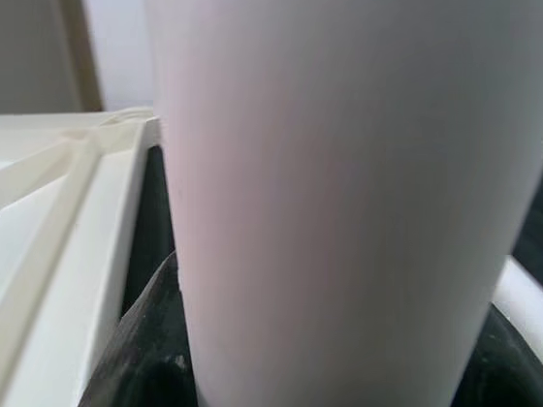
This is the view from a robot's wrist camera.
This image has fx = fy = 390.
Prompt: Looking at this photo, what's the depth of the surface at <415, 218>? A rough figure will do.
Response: It's 2 inches away.

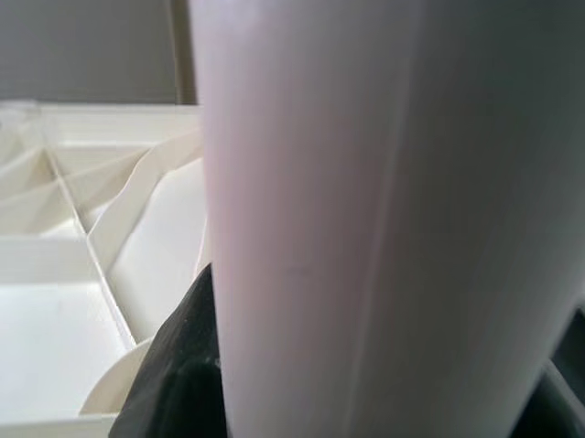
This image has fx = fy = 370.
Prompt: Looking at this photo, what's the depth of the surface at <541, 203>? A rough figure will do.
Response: It's 2 inches away.

